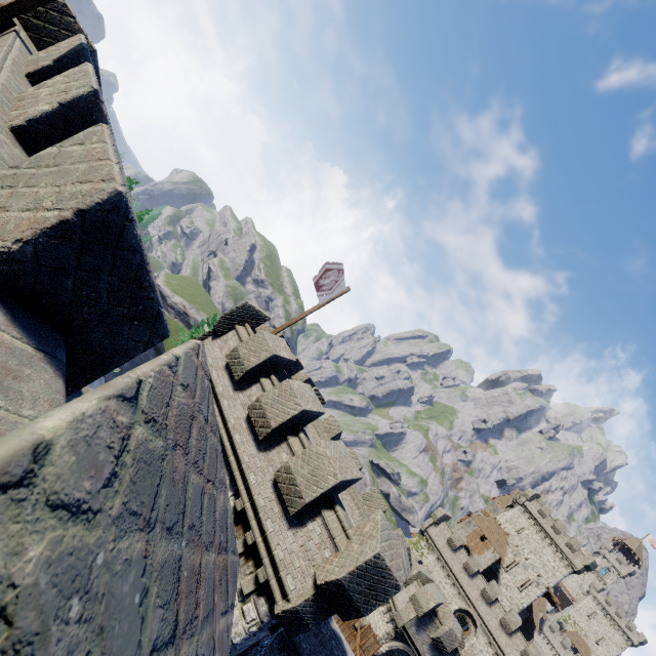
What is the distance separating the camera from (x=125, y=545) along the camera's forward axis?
70cm

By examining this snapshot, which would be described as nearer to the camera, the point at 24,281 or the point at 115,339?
the point at 24,281

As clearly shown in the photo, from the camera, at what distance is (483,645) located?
37656 millimetres

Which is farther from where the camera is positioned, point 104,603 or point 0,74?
point 0,74

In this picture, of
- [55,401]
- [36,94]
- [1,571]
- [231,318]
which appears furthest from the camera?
[231,318]

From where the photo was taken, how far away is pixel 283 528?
373 inches

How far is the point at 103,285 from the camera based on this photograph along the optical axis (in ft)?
7.54

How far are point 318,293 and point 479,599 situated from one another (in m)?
46.5

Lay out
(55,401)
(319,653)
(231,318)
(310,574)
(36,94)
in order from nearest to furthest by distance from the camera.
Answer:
1. (55,401)
2. (36,94)
3. (310,574)
4. (231,318)
5. (319,653)

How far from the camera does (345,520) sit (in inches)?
366

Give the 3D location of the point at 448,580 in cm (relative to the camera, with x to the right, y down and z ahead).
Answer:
(1520, 3190, 4141)

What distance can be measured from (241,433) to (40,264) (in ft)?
33.7

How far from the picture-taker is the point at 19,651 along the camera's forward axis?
445mm

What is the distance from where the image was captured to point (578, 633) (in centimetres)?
7675

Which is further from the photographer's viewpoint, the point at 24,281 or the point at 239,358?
the point at 239,358

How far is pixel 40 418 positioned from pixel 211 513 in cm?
104

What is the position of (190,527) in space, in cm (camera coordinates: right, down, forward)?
(-47, 68, 111)

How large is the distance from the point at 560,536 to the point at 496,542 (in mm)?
9676

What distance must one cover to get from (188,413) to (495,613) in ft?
177

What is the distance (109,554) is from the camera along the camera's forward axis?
24.9 inches

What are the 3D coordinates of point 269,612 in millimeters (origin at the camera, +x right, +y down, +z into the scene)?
(-1606, 7750, 8938)

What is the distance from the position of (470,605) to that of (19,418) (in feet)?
176

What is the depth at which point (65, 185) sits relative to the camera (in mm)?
2182
